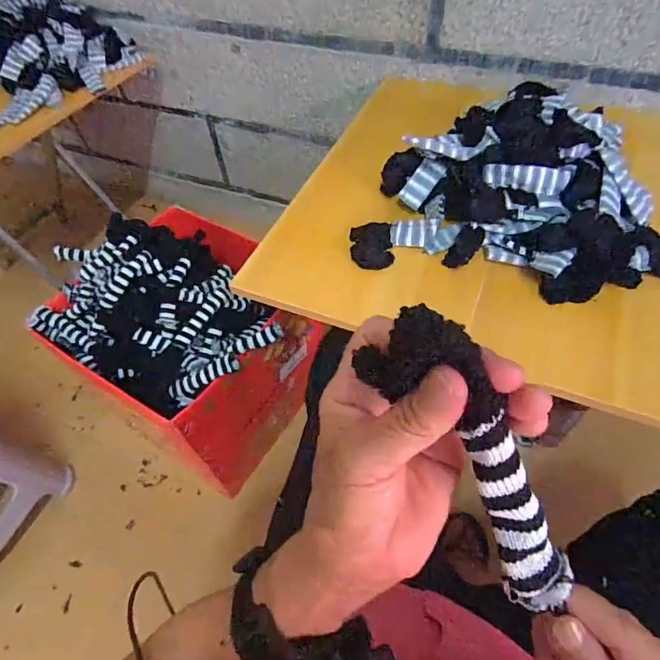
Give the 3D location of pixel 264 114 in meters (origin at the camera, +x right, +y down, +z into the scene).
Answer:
(-0.170, -0.560, 1.152)

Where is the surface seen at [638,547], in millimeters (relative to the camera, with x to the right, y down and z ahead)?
(382, 269, 554)

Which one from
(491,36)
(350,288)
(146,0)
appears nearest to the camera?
(350,288)

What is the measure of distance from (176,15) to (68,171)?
0.614 metres

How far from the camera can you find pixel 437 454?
21.2cm

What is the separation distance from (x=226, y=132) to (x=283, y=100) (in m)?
0.229

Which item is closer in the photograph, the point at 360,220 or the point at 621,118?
the point at 360,220

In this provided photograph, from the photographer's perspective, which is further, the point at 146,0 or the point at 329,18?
the point at 146,0

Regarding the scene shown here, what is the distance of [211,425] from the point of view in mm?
682

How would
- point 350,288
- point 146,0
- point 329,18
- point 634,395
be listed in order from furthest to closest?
point 146,0 → point 329,18 → point 350,288 → point 634,395

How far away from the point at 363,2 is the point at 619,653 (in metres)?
1.012

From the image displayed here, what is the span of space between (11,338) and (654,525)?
1.627 meters

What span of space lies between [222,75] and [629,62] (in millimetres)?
882

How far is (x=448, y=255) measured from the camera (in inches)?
22.39

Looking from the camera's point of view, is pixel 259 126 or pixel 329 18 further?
pixel 259 126

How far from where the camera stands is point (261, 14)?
0.957 m

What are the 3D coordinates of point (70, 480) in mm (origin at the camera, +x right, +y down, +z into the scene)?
(-565, 328, 989)

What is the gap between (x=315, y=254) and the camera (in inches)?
23.31

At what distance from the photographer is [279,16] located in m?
0.944

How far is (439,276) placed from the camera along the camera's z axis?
556 millimetres

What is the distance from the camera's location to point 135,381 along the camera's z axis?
777mm

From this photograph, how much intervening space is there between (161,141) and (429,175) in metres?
1.136

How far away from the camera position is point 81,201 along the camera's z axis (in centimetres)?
144.8
